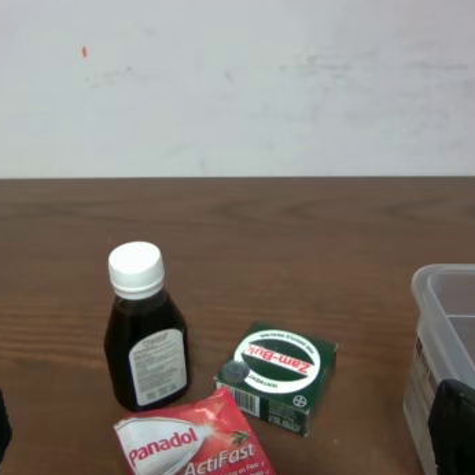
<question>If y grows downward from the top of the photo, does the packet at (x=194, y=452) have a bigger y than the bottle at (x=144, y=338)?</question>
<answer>yes</answer>
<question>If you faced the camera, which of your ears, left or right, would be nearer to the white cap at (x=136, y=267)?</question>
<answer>right</answer>
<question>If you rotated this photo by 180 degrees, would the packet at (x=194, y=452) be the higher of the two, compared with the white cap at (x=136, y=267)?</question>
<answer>yes</answer>
